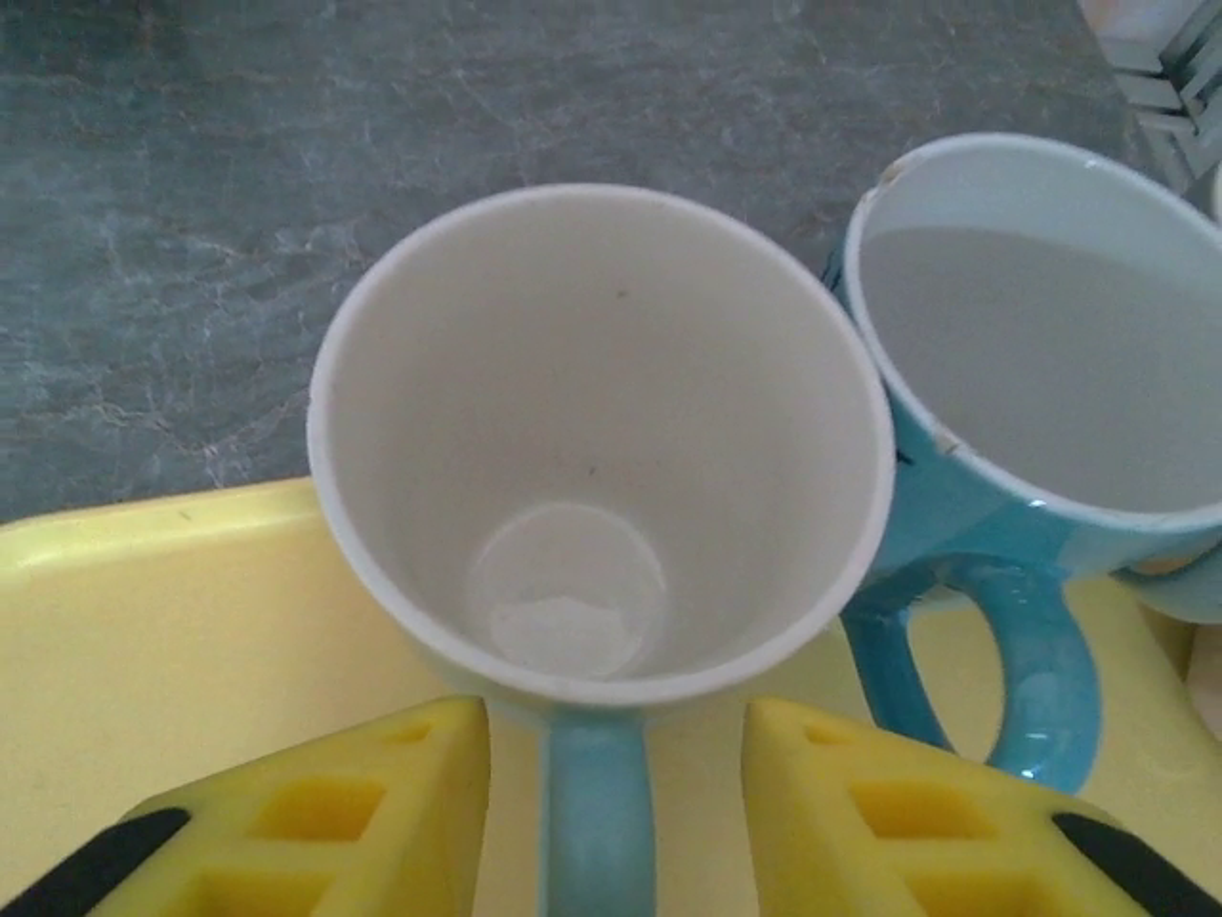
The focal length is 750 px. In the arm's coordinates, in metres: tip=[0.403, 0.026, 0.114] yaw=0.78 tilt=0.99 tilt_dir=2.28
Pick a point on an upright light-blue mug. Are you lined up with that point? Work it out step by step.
Upright light-blue mug: pixel (592, 478)
Spot straight below the gripper: (621, 733)
Error right in the image ≈ -0.001 m
Error up in the image ≈ 0.064 m
Image right, in the arm's axes = (cos(yaw), sin(yaw)) = (cos(0.78), sin(0.78)) = (0.711, 0.703)
Image up, in the arm's axes = (-sin(yaw), cos(yaw)) = (-0.703, 0.711)
Move = error right · image right + error up · image up = -0.001 · (0.711, 0.703) + 0.064 · (-0.703, 0.711) = (-0.046, 0.045) m
New position = tip + move = (0.403, 0.026) + (-0.046, 0.045) = (0.357, 0.071) m
Distance to move = √((-0.046)² + 0.045²) = 0.064 m
Lined up (within 0.02 m)? 0.064 ≥ 0.02, so no
